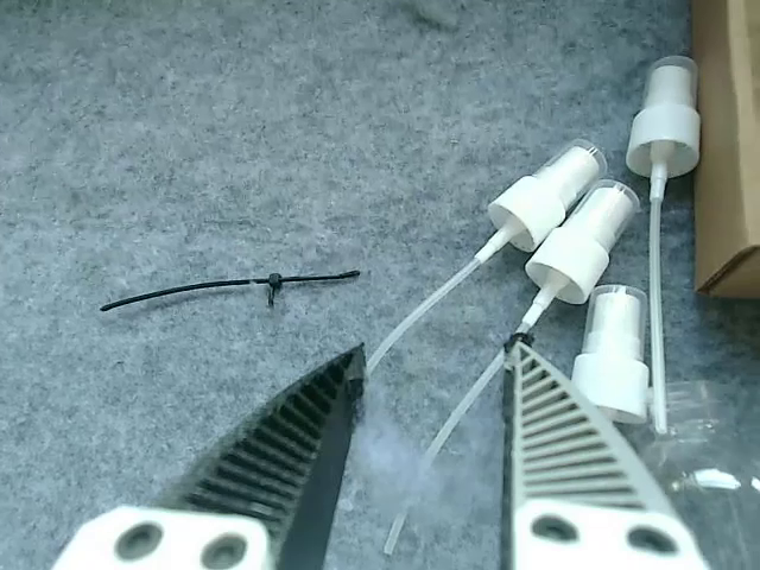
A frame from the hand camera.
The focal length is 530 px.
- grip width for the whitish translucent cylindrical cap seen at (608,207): 1.6 centimetres
